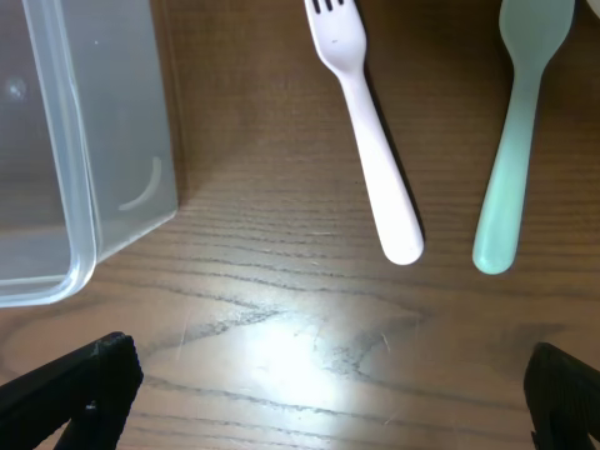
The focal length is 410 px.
Roughly how far is the spot at pixel (511, 130) from the white fork near (368, 150) in the actual scene?
Answer:
0.073 m.
From where this photo was taken, how far away is the mint spoon near (515, 150)?
Answer:
0.199 m.
Who's farther from the camera here, the spot at pixel (511, 130) or the spot at pixel (179, 163)?
Answer:
The spot at pixel (179, 163).
